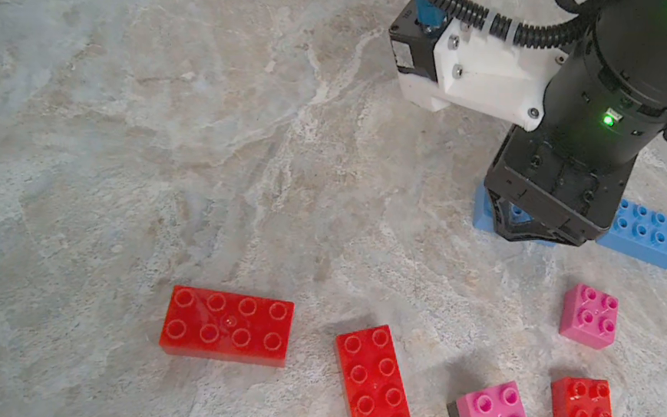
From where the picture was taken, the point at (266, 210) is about 337 mm away.
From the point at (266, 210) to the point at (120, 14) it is 160 mm.
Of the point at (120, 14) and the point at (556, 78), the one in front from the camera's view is the point at (556, 78).
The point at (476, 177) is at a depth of 360 mm.
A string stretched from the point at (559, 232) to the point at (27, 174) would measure 298 mm.
